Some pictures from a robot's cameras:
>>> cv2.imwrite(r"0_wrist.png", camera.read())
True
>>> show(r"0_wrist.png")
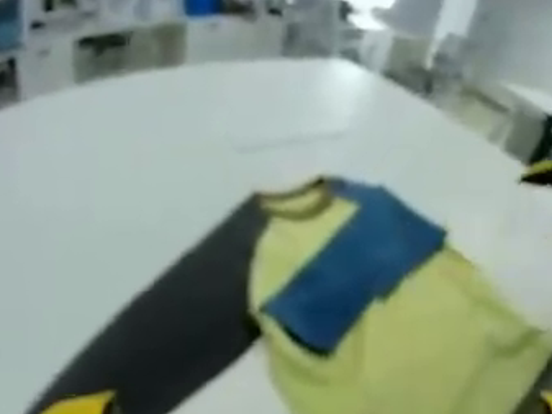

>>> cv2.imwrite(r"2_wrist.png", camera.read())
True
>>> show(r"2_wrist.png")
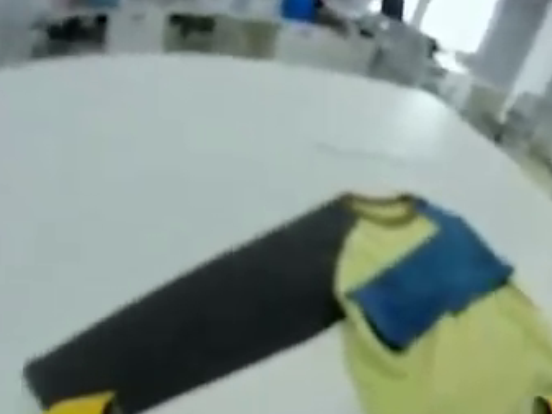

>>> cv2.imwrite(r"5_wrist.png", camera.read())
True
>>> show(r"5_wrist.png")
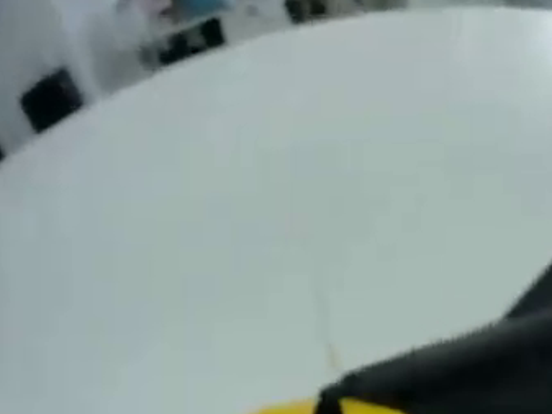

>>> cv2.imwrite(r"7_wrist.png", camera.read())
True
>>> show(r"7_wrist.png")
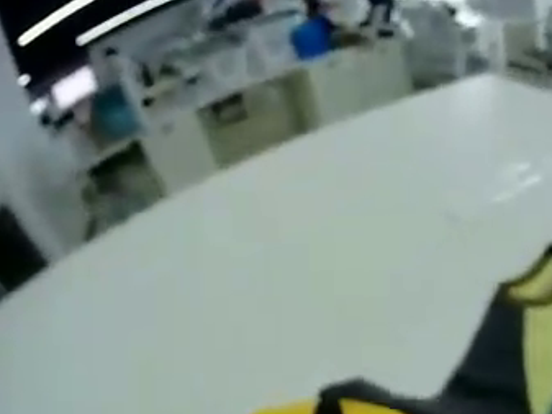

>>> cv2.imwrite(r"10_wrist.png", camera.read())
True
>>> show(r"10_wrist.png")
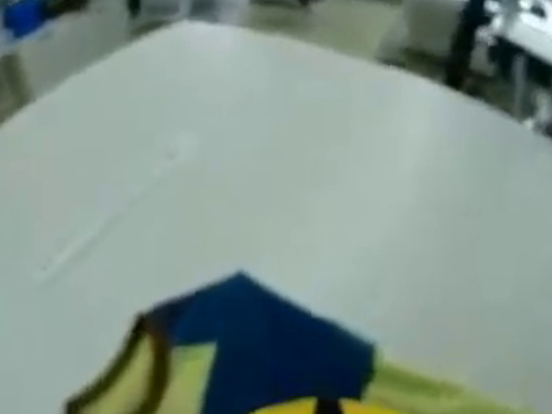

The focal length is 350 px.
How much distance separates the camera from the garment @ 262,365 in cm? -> 27.7 cm.
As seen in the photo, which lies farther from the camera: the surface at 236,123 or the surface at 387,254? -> The surface at 236,123.
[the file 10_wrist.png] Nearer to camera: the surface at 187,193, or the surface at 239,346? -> The surface at 239,346.
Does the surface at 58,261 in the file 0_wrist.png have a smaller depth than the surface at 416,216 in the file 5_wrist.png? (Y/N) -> N.
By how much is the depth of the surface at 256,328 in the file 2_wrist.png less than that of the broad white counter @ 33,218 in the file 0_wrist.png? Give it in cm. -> 12.7 cm.
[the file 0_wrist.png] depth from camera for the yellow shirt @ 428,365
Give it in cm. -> 31.4 cm.
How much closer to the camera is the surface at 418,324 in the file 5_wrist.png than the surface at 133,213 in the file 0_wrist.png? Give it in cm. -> 28.8 cm.
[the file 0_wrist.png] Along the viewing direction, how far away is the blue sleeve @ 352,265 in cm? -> 41.8 cm.
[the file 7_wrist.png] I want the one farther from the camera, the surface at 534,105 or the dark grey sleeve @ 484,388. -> The surface at 534,105.
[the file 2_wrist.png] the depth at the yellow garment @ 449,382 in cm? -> 29.1 cm.
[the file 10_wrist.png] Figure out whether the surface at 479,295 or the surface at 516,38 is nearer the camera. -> The surface at 479,295.
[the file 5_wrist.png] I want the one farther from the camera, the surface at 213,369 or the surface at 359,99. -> The surface at 359,99.
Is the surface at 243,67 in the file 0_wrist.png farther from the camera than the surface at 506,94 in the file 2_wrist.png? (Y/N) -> N.
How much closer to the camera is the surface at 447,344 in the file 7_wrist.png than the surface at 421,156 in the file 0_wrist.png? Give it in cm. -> 36.4 cm.
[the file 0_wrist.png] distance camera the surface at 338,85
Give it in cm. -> 103.8 cm.
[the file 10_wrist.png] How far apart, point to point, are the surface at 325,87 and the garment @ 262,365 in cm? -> 49.8 cm.
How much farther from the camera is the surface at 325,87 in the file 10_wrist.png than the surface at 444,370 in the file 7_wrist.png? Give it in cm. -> 27.8 cm.
